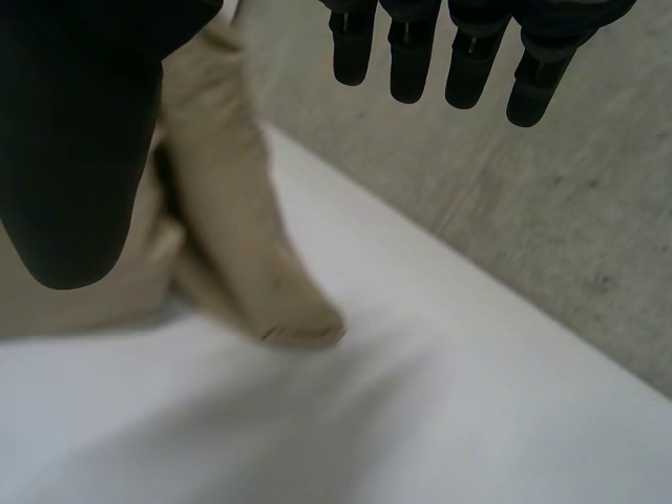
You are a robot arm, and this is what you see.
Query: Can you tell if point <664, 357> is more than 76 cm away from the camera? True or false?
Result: False.
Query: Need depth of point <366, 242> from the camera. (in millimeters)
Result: About 479 mm.
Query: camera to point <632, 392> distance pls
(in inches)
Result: About 17 in.
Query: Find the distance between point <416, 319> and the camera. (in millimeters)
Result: Approximately 364 mm.
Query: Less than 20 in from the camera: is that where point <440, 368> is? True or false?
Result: True.
